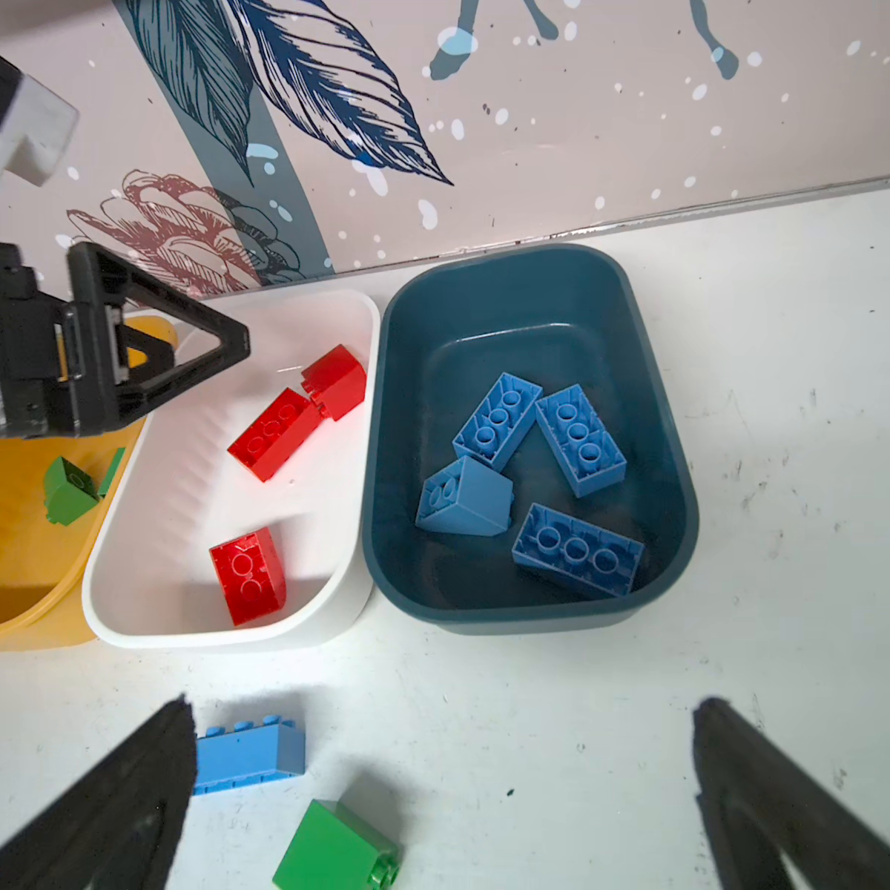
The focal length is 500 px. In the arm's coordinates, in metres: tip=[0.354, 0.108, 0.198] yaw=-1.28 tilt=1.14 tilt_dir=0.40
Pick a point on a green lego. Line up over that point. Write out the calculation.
Green lego: at (337, 848)
Spot straight below the gripper: (530, 798)
Error right in the picture: about -0.084 m
Error up in the picture: about -0.018 m
Picture right, in the arm's axes = (cos(yaw), sin(yaw)) = (cos(-1.28), sin(-1.28)) = (0.287, -0.958)
Picture up, in the arm's axes = (-sin(yaw), cos(yaw)) = (0.958, 0.287)
Move = error right * picture right + error up * picture up = -0.084 * (0.287, -0.958) + (-0.018) * (0.958, 0.287) = (-0.041, 0.075) m
Target = tip + move = (0.354, 0.108) + (-0.041, 0.075) = (0.313, 0.183) m
Length of the move = sqrt((-0.041)^2 + 0.075^2) = 0.085 m
Lined up before moving (within 0.02 m)? 0.085 >= 0.02, so no
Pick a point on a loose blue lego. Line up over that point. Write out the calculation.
Loose blue lego: at (248, 751)
Spot straight below the gripper: (530, 798)
Error right in the picture: about -0.134 m
Error up in the picture: about 0.018 m
Picture right, in the arm's axes = (cos(yaw), sin(yaw)) = (cos(-1.28), sin(-1.28)) = (0.287, -0.958)
Picture up, in the arm's axes = (-sin(yaw), cos(yaw)) = (0.958, 0.287)
Move = error right * picture right + error up * picture up = -0.134 * (0.287, -0.958) + 0.018 * (0.958, 0.287) = (-0.021, 0.134) m
Target = tip + move = (0.354, 0.108) + (-0.021, 0.134) = (0.333, 0.242) m
Length of the move = sqrt((-0.021)^2 + 0.134^2) = 0.136 m
Lined up before moving (within 0.02 m)? 0.136 >= 0.02, so no
